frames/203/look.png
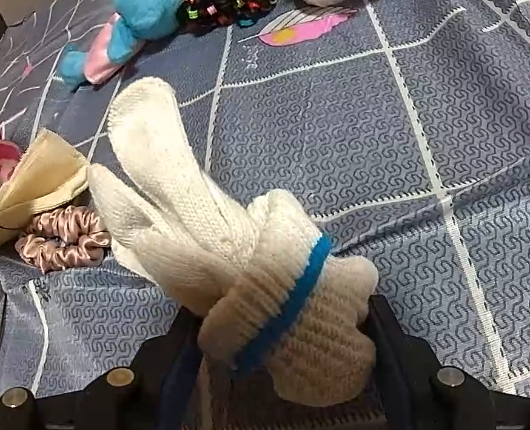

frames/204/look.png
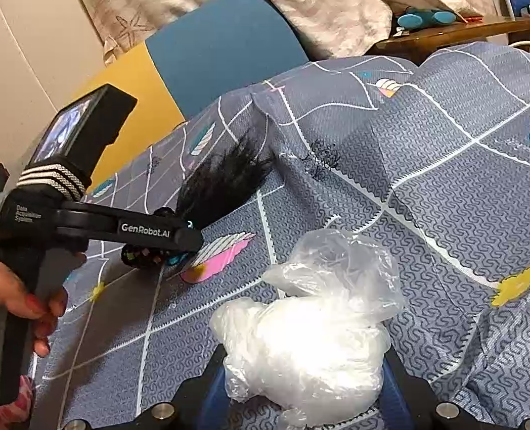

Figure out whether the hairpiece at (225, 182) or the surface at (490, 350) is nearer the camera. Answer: Closer: the surface at (490, 350)
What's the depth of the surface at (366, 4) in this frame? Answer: About 72 centimeters.
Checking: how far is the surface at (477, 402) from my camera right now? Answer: 7 centimeters, roughly.
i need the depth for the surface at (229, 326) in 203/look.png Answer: About 9 centimeters from the camera.
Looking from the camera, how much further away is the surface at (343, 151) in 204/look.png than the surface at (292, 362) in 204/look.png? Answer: Just about 14 centimeters.
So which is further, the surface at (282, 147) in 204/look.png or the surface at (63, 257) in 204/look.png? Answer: The surface at (282, 147) in 204/look.png, by depth.
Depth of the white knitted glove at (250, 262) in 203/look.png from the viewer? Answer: 9 centimeters from the camera.
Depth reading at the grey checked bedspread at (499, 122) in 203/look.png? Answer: 13 centimeters from the camera.
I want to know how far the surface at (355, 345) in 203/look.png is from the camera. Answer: Approximately 9 centimeters.
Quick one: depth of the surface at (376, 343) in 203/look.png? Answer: Around 9 centimeters.
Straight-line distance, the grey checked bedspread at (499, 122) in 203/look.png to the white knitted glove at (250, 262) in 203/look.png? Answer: Roughly 12 centimeters in a straight line.
